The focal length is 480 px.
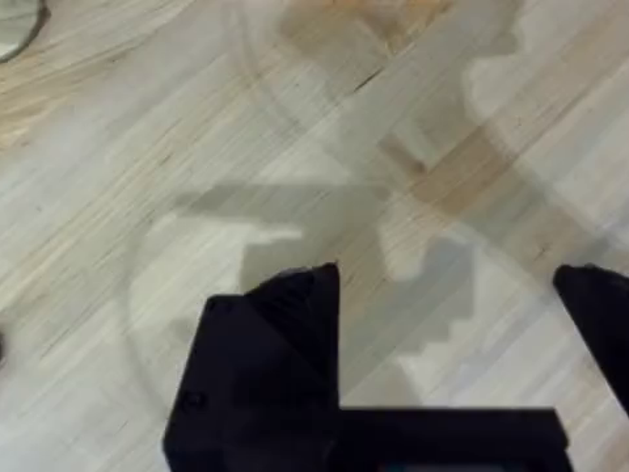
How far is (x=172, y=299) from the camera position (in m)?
0.382

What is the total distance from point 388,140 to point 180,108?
17.1cm

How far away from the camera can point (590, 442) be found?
40.3 cm

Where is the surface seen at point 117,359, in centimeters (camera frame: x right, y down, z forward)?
(-15.2, 9.6, 37.8)

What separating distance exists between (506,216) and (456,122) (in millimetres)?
92

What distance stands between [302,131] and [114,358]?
23.2 centimetres

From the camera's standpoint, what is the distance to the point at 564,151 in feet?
1.347

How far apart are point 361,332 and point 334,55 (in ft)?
0.757

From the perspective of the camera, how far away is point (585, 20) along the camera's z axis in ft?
1.367

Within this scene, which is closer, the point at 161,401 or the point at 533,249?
the point at 161,401

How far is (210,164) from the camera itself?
0.388 meters

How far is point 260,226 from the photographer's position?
15.32 inches

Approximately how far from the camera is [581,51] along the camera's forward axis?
0.415 meters

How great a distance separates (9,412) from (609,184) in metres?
0.526

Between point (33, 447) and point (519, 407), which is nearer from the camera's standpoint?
point (33, 447)

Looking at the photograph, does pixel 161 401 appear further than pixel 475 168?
No

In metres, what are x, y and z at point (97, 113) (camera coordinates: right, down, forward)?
(-0.169, -0.096, 0.384)

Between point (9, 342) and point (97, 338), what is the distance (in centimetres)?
6.3

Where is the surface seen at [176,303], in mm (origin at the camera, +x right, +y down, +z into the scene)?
(-109, 53, 382)

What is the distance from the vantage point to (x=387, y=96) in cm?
40.1

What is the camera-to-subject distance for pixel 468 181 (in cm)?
40.3
